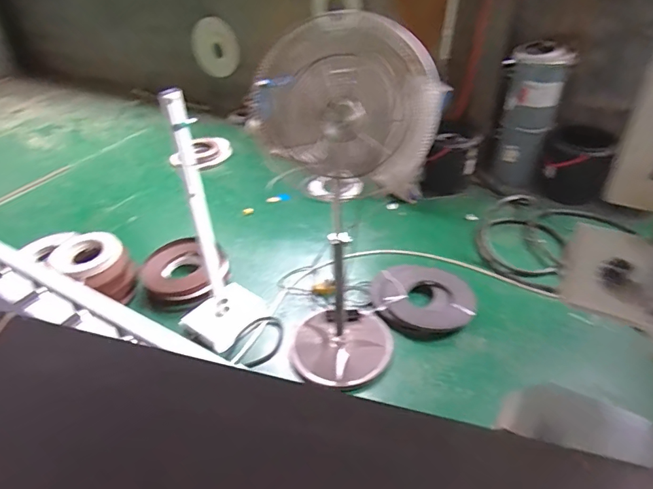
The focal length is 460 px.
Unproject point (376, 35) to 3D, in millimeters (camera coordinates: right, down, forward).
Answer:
(136, -569, 1245)

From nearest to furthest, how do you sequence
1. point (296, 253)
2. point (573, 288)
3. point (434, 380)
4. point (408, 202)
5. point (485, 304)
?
1. point (573, 288)
2. point (434, 380)
3. point (485, 304)
4. point (296, 253)
5. point (408, 202)

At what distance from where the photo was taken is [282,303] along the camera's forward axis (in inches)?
84.33

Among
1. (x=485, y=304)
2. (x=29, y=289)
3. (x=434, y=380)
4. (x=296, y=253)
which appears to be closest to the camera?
(x=29, y=289)

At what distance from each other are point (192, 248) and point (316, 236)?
684 mm

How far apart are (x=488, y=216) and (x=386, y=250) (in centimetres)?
64.1

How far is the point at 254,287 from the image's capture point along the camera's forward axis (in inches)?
87.22

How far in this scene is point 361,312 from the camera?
2072 mm

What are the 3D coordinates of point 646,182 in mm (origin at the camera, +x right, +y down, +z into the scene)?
(503, -97, 717)

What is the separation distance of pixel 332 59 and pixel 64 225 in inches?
80.88

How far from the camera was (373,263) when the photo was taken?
221.0 cm

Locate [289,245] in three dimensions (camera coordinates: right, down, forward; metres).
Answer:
(-0.207, 0.006, 2.564)

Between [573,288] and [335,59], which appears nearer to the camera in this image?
[573,288]

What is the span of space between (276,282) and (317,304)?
28.2 cm

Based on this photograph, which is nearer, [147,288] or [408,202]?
[147,288]

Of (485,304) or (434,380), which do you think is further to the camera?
(485,304)

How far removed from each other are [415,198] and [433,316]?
93.4cm

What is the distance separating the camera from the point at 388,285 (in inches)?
85.93

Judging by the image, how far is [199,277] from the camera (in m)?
2.12

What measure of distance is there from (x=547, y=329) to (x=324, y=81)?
141.9 cm

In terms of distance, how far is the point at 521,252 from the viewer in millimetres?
2555

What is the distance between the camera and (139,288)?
209.2 centimetres

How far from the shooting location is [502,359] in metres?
1.90
